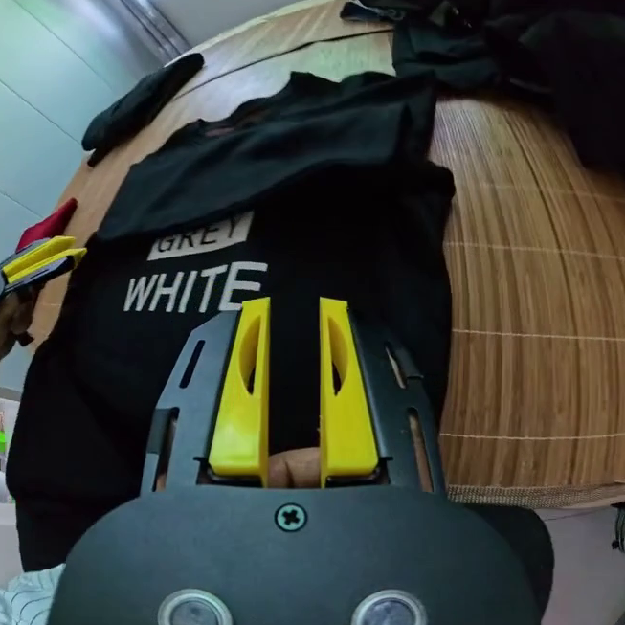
> Which is closer: point [167, 328], point [474, 301]?
point [474, 301]
> Which is closer: point [120, 371], point [464, 413]?
point [464, 413]
> Which is closer: point [100, 320], point [485, 412]?
point [485, 412]
> Taking 0.7 m as the threshold, is point [361, 91] beyond it from the camera? Answer yes or no.
no
> Can you measure point [464, 413] to point [167, 328] in meters? Round it.
0.29 m
> Any idea how far point [474, 301] is from point [361, 91] in meters? Round it.
0.31 m
